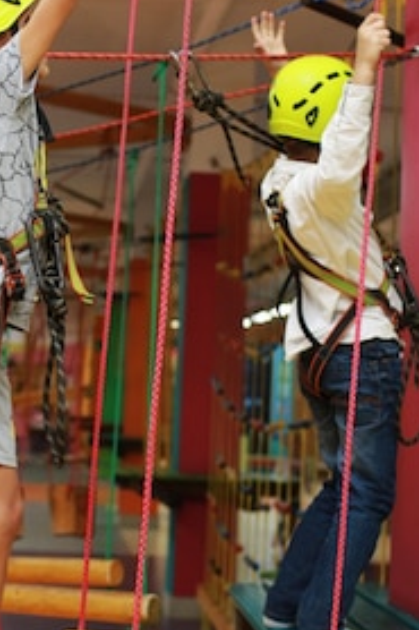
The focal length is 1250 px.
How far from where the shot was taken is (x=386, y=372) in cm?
253

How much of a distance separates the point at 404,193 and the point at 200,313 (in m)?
4.52

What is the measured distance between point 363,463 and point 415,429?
19.5 inches

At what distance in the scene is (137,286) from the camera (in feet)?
37.4

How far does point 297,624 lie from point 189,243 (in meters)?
5.20

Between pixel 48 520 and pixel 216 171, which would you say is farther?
pixel 48 520

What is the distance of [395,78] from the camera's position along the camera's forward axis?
6951 millimetres

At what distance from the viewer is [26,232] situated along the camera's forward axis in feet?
6.91

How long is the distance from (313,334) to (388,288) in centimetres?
18

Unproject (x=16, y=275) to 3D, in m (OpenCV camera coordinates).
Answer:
(-0.32, -0.07, 2.06)

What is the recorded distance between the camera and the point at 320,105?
2.64 metres

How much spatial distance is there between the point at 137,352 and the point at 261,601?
9538 millimetres

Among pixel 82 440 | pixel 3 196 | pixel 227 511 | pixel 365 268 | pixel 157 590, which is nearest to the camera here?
pixel 3 196

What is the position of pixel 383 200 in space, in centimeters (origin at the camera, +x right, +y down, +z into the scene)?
(116, -77, 850)

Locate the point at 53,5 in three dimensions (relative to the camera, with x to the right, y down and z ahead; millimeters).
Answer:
(-250, -495, 1984)

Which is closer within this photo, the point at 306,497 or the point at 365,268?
the point at 365,268

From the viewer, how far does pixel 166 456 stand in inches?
337

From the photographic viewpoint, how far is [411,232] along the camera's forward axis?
3027 mm

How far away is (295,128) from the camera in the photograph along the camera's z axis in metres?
2.65

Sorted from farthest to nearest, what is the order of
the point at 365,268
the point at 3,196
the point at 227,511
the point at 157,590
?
the point at 157,590, the point at 227,511, the point at 365,268, the point at 3,196

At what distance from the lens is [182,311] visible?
766 cm

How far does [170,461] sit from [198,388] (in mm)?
492
